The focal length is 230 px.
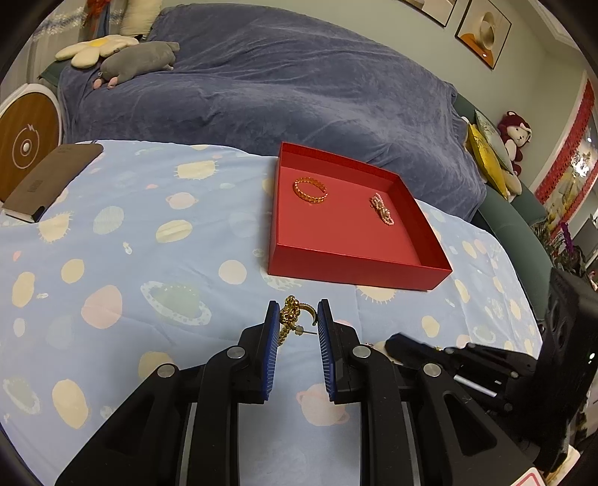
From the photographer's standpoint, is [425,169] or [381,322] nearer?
[381,322]

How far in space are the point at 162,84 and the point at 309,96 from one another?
0.62m

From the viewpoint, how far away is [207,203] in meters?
0.29

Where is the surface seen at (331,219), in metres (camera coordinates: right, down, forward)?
(0.046, -0.047, 0.341)

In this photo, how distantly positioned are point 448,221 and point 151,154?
0.66 metres

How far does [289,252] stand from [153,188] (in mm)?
226

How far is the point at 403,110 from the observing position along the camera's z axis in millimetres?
1036

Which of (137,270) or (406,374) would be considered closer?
(406,374)

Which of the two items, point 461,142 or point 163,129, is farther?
point 461,142

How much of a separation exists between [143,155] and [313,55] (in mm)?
1054

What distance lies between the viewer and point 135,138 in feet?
2.14

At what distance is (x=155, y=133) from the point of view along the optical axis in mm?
663

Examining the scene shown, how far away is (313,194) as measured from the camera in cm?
37.0

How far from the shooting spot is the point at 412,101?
105.5cm

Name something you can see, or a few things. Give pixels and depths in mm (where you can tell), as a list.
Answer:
- red tray [358,267]: 243 mm
- blue-grey cover [261,92]: 730 mm
- gold chain earring [290,318]
- gold ring bracelet [308,190]
- brown notebook [48,181]

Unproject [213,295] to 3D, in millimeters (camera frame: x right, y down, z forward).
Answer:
(-84, 43, 209)

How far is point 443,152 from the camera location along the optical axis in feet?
3.22

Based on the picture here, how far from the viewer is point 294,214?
1.061 ft
